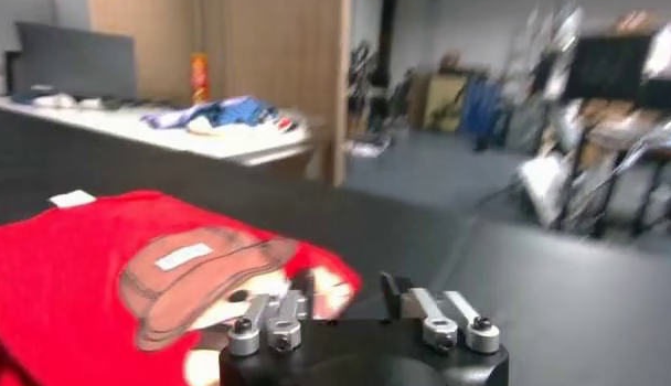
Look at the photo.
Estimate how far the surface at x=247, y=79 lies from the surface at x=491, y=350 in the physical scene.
60.0 inches

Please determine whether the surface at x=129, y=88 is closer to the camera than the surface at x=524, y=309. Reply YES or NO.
NO

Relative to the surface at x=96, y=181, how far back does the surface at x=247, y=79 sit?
40.0 inches

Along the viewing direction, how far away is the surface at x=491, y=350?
5.5 inches

